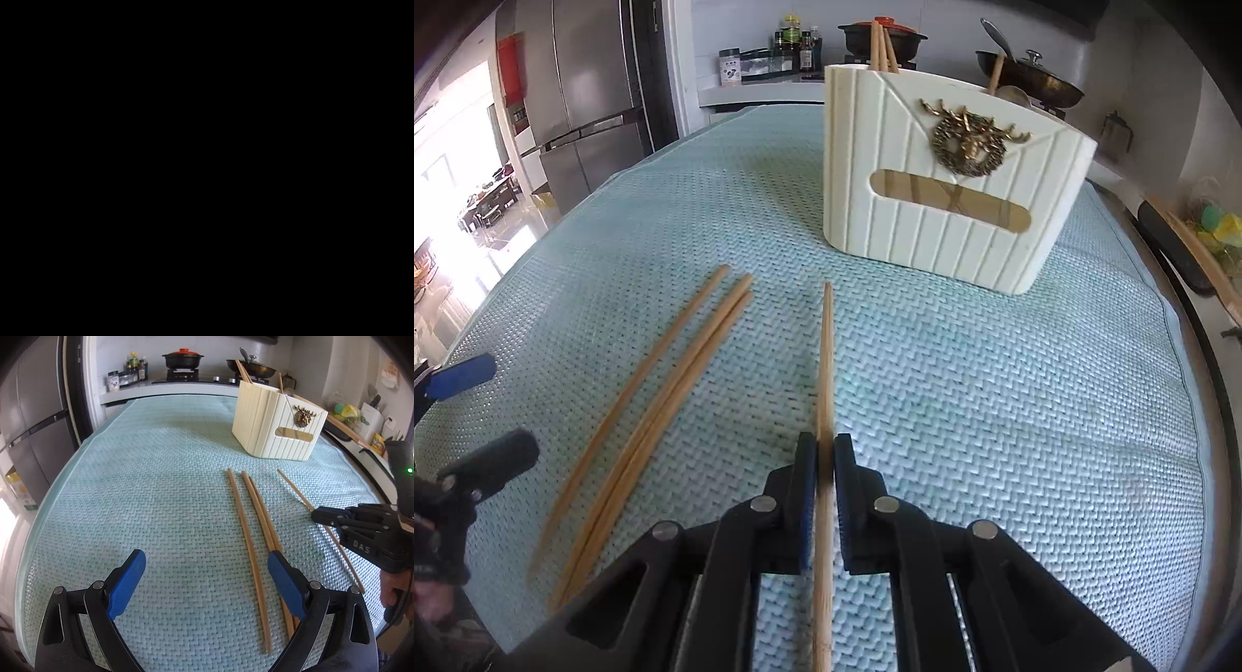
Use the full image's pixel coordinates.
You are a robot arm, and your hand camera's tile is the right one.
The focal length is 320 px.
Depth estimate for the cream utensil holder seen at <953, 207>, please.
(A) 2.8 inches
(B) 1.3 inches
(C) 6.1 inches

C

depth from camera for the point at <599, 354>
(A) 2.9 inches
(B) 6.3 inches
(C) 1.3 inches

B

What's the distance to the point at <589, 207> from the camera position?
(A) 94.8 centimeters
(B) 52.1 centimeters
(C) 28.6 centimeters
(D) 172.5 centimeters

C

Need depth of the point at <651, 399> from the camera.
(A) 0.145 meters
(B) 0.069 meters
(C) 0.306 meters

A

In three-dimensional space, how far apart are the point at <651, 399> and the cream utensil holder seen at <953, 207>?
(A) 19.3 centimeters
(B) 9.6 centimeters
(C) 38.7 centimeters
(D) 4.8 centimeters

A

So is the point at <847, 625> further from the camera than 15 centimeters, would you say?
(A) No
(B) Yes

A

